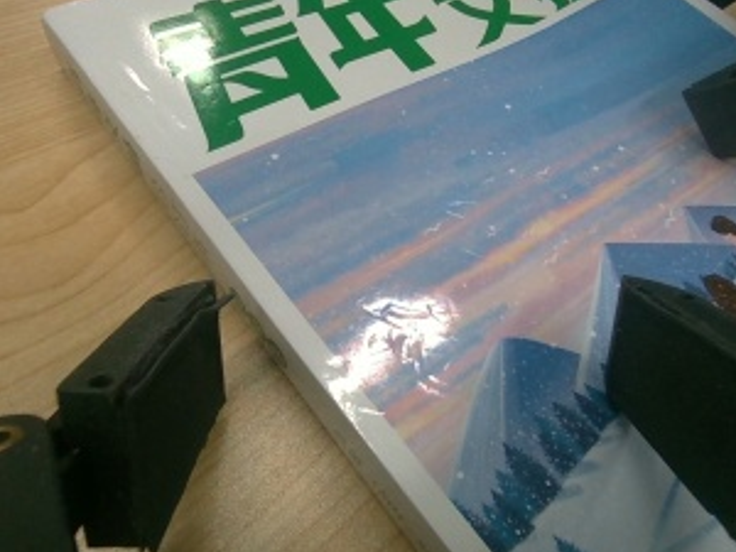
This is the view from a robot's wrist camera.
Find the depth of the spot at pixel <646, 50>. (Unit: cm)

16.9 cm

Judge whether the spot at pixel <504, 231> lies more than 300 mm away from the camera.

nope

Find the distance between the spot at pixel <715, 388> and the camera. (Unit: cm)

6.6 cm

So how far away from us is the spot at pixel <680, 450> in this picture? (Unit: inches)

2.8 in

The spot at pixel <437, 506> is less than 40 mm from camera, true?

nope

